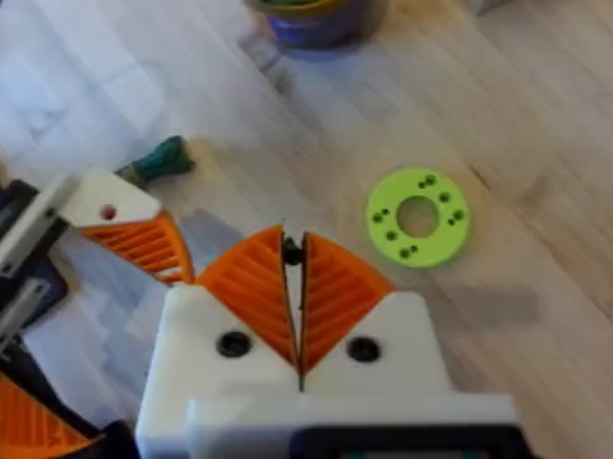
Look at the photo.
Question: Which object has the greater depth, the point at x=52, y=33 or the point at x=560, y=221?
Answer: point at x=52, y=33

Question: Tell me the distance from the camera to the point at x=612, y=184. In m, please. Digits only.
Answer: 0.420

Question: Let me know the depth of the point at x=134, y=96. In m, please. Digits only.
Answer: 0.471

